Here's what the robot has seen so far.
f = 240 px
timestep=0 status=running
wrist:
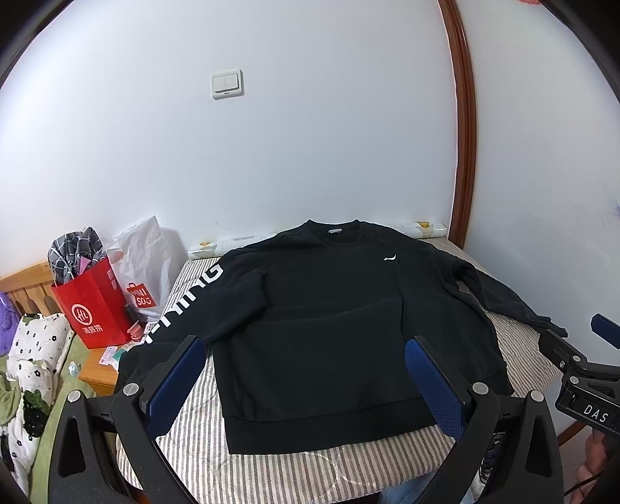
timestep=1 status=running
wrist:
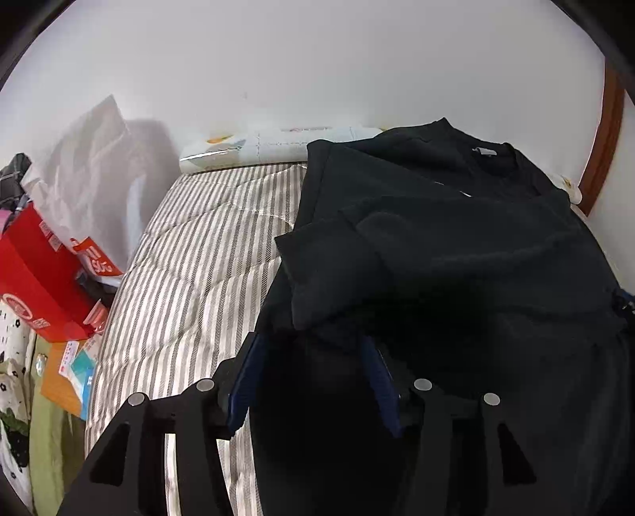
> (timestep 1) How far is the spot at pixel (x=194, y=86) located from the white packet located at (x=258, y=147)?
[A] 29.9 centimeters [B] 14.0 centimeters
[B] 14.0 centimeters
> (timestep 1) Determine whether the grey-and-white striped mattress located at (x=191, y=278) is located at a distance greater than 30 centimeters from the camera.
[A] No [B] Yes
[A] No
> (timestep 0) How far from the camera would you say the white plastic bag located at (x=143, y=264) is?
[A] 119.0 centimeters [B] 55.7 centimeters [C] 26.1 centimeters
[B] 55.7 centimeters
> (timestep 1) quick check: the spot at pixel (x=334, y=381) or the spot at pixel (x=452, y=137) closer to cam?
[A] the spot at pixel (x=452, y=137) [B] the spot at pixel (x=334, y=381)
[B] the spot at pixel (x=334, y=381)
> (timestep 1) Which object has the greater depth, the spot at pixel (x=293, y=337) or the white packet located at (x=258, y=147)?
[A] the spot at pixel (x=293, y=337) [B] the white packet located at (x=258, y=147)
[B] the white packet located at (x=258, y=147)
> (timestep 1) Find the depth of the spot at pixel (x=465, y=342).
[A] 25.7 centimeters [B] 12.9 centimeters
[B] 12.9 centimeters
